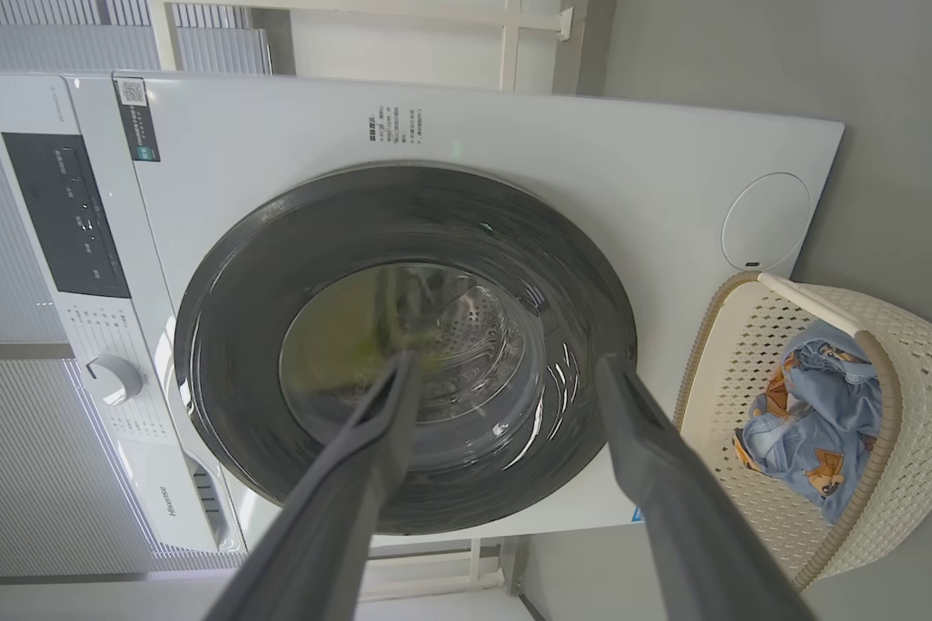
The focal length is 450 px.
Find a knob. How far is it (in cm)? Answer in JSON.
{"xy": [115, 379], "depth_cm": 47.1}
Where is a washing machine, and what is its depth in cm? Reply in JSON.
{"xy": [292, 227], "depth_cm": 36.5}
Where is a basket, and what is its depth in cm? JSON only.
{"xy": [930, 369], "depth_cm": 29.4}
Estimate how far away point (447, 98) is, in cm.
37.2
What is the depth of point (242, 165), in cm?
38.4
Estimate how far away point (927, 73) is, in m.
0.358
